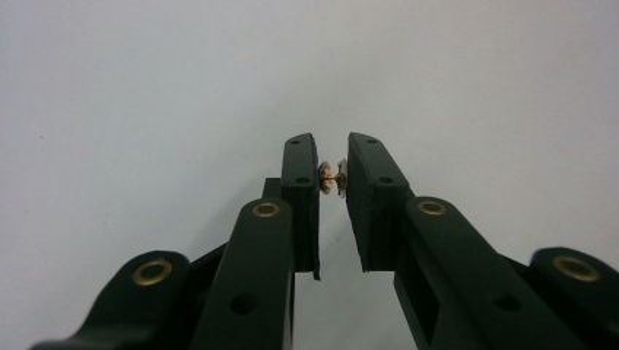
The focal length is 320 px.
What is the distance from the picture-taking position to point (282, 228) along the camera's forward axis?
7.0 cm

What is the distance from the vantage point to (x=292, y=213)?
0.07 m

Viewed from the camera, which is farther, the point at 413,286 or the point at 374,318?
the point at 374,318

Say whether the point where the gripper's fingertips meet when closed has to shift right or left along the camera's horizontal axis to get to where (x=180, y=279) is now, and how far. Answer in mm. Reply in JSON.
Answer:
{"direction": "left", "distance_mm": 29}

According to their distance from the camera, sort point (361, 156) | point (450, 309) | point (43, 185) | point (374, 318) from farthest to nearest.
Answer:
point (43, 185) > point (374, 318) > point (361, 156) > point (450, 309)

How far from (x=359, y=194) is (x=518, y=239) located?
0.09 m

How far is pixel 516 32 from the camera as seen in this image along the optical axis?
170mm

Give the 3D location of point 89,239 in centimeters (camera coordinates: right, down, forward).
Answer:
(-10.0, 2.9, 14.3)

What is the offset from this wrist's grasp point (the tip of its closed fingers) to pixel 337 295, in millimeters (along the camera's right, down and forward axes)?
(7, 56, 26)

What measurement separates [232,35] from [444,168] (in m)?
0.13

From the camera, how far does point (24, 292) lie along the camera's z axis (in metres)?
0.14

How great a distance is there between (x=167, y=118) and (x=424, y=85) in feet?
0.43

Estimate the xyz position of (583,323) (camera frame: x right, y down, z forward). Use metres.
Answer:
(0.045, 0.024, 0.052)

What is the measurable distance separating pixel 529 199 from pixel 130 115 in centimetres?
19.7

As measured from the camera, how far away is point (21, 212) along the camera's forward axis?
0.484 ft

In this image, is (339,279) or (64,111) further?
(64,111)

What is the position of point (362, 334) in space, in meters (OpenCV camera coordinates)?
(0.022, 0.065, 0.129)

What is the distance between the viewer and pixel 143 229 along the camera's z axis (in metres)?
0.14

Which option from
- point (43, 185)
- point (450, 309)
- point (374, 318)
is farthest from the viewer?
point (43, 185)

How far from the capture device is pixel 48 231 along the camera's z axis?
14.5cm

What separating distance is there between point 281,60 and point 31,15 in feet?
0.49

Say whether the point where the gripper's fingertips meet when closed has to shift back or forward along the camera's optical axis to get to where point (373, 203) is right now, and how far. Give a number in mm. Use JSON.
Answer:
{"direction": "back", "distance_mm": 26}

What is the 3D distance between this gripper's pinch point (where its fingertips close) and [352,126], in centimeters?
5.5

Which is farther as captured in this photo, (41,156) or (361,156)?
(41,156)

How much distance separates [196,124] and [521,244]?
16.1 centimetres

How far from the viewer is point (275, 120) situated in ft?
0.52

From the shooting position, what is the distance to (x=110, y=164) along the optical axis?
0.504ft
